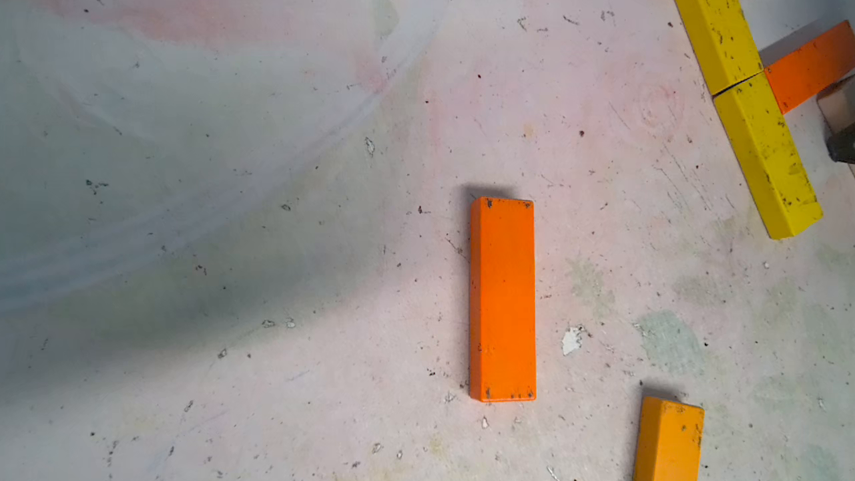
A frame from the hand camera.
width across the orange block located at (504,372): 1.2 in
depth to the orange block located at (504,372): 8.1 in
